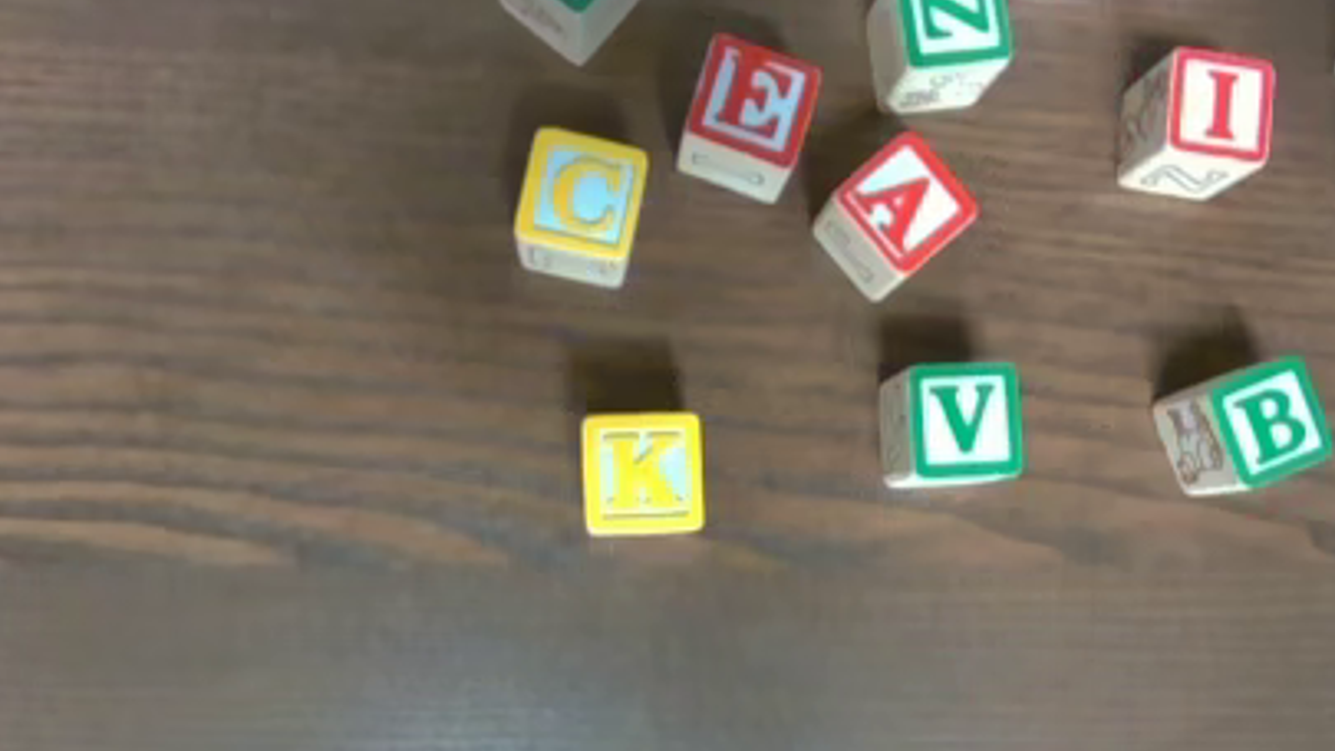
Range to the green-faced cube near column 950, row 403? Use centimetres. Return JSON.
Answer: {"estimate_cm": 28.3}
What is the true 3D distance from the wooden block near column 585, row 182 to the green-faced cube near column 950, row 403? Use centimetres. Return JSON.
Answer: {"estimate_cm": 11.1}
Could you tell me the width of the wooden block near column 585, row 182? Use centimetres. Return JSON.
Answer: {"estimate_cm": 3.0}
